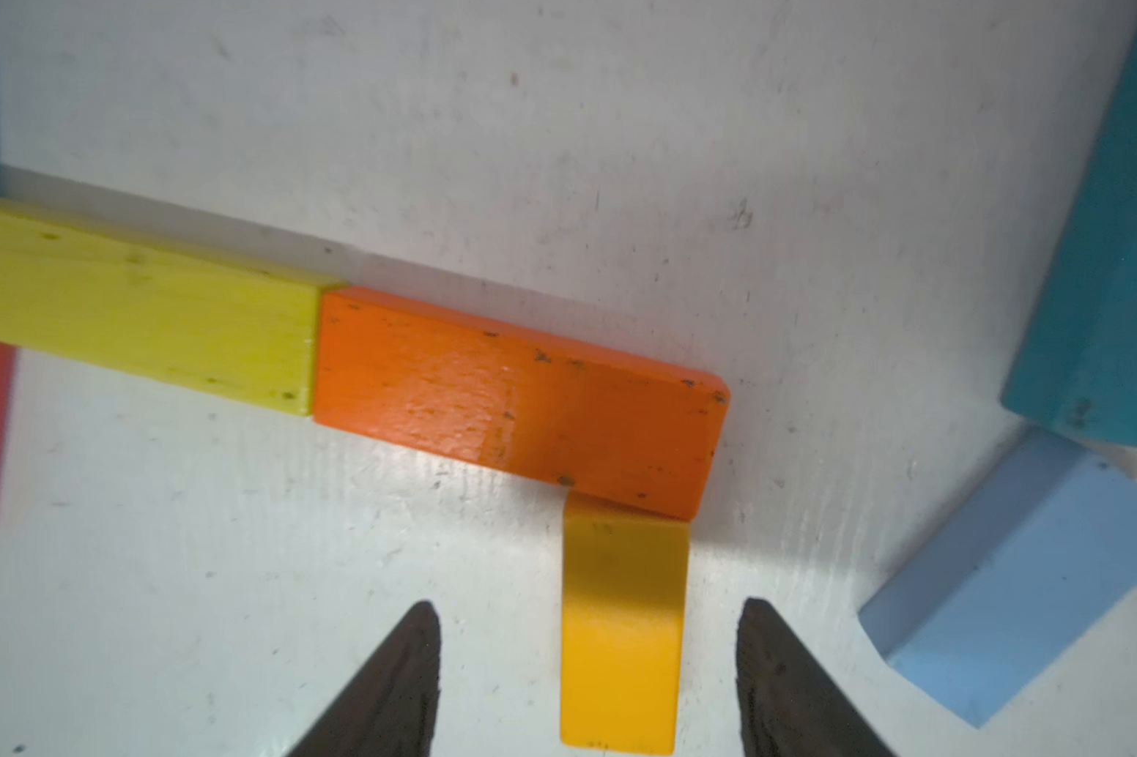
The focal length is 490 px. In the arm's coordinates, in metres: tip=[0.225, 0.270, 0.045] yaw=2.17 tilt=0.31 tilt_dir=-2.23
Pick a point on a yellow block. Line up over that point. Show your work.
Yellow block: at (128, 293)
Spot straight below the gripper: (584, 581)
Offset right in the picture ≈ -0.098 m
Offset up in the picture ≈ 0.059 m
Picture right, in the arm's axes = (cos(yaw), sin(yaw)) = (cos(2.17), sin(2.17)) = (-0.564, 0.826)
Picture up, in the arm's axes = (-sin(yaw), cos(yaw)) = (-0.826, -0.564)
Move = offset right × picture right + offset up × picture up = -0.098 × (-0.564, 0.826) + 0.059 × (-0.826, -0.564) = (0.007, -0.114) m
Target = tip + move = (0.225, 0.270) + (0.007, -0.114) = (0.232, 0.156) m
Distance to move = √(0.007² + (-0.114)²) = 0.114 m
Lined up to begin with (within 0.02 m)? 0.114 ≥ 0.02, so no
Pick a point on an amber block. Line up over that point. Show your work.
Amber block: at (624, 622)
Spot straight below the gripper: (584, 581)
Offset right in the picture ≈ 0.009 m
Offset up in the picture ≈ -0.008 m
Picture right, in the arm's axes = (cos(yaw), sin(yaw)) = (cos(2.17), sin(2.17)) = (-0.564, 0.826)
Picture up, in the arm's axes = (-sin(yaw), cos(yaw)) = (-0.826, -0.564)
Move = offset right × picture right + offset up × picture up = 0.009 × (-0.564, 0.826) + (-0.008) × (-0.826, -0.564) = (0.002, 0.012) m
Target = tip + move = (0.225, 0.270) + (0.002, 0.012) = (0.227, 0.282) m
Distance to move = √(0.002² + 0.012²) = 0.012 m
Lined up to begin with (within 0.02 m)? 0.012 < 0.02, so yes
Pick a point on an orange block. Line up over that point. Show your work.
Orange block: at (515, 395)
Spot straight below the gripper: (584, 581)
Offset right in the picture ≈ -0.015 m
Offset up in the picture ≈ 0.040 m
Picture right, in the arm's axes = (cos(yaw), sin(yaw)) = (cos(2.17), sin(2.17)) = (-0.564, 0.826)
Picture up, in the arm's axes = (-sin(yaw), cos(yaw)) = (-0.826, -0.564)
Move = offset right × picture right + offset up × picture up = -0.015 × (-0.564, 0.826) + 0.040 × (-0.826, -0.564) = (-0.025, -0.035) m
Target = tip + move = (0.225, 0.270) + (-0.025, -0.035) = (0.200, 0.235) m
Distance to move = √((-0.025)² + (-0.035)²) = 0.043 m
Lined up to begin with (within 0.02 m)? 0.043 ≥ 0.02, so no
